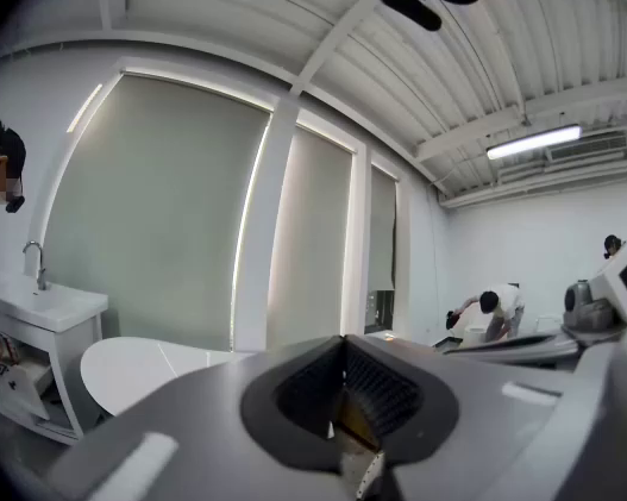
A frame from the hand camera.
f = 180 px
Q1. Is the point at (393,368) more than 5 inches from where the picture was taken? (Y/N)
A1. N.

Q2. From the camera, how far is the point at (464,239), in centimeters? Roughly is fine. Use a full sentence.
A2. In camera coordinates, the point at (464,239) has a depth of 241 centimeters.

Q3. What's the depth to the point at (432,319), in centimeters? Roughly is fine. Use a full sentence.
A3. The z-distance from the camera to the point at (432,319) is 213 centimeters.

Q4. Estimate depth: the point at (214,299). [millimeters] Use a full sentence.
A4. The z-distance from the camera to the point at (214,299) is 1143 millimeters.

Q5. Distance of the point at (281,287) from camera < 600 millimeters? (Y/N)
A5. N.

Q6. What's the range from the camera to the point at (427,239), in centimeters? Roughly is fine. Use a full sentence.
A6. The camera is separated from the point at (427,239) by 218 centimeters.

